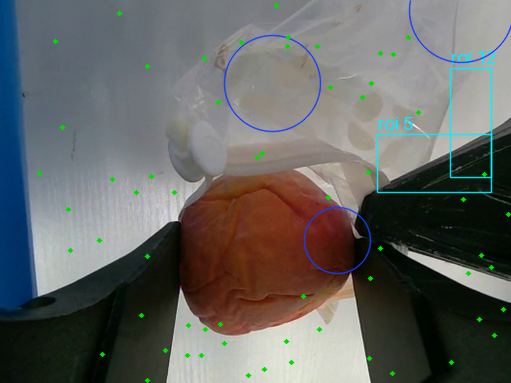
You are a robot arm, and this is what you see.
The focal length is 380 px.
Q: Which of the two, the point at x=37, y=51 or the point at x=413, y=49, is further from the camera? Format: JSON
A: {"estimate": "point at x=413, y=49"}
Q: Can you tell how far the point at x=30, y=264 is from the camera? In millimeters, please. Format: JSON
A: {"estimate_mm": 101}
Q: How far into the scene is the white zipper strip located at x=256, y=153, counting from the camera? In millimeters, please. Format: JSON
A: {"estimate_mm": 135}
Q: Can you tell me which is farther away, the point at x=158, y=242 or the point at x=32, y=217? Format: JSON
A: {"estimate": "point at x=32, y=217"}
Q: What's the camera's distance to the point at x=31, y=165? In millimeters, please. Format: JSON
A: {"estimate_mm": 196}
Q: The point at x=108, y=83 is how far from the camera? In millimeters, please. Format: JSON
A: {"estimate_mm": 197}
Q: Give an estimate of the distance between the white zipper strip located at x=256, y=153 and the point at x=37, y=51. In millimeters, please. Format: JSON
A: {"estimate_mm": 124}
